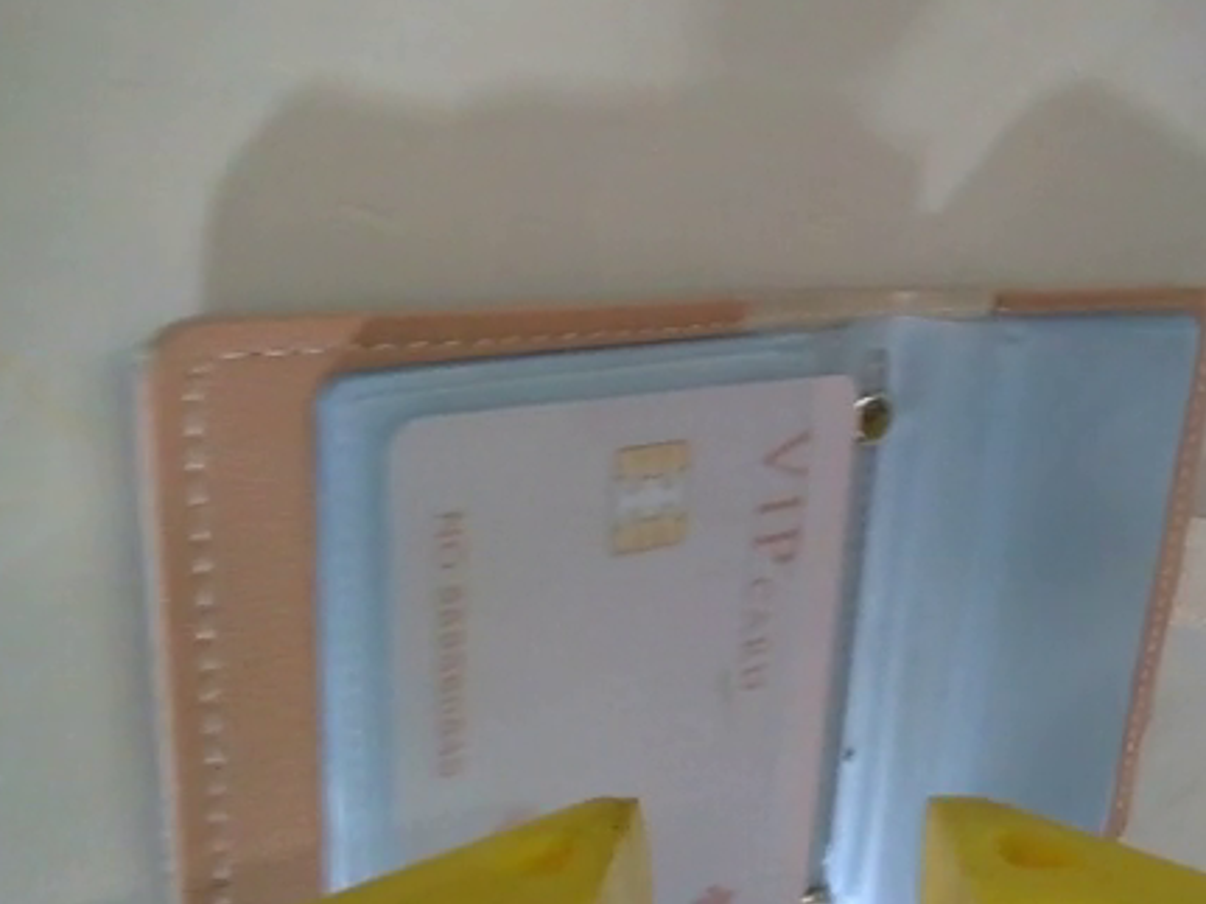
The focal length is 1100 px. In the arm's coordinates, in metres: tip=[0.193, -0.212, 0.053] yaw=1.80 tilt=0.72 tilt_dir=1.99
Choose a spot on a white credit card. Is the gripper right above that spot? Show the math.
White credit card: pixel (600, 614)
Spot straight below the gripper: (594, 710)
Offset right in the image ≈ 0.002 m
Offset up in the image ≈ 0.011 m
Image right, in the arm's axes = (cos(yaw), sin(yaw)) = (cos(1.80), sin(1.80)) = (-0.227, 0.974)
Image up, in the arm's axes = (-sin(yaw), cos(yaw)) = (-0.974, -0.227)
Move = offset right × image right + offset up × image up = 0.002 × (-0.227, 0.974) + 0.011 × (-0.974, -0.227) = (-0.011, -0.001) m
Target = tip + move = (0.193, -0.212) + (-0.011, -0.001) = (0.182, -0.213) m
Distance to move = √((-0.011)² + (-0.001)²) = 0.011 m
Lined up (within 0.02 m)? 0.011 < 0.02, so yes
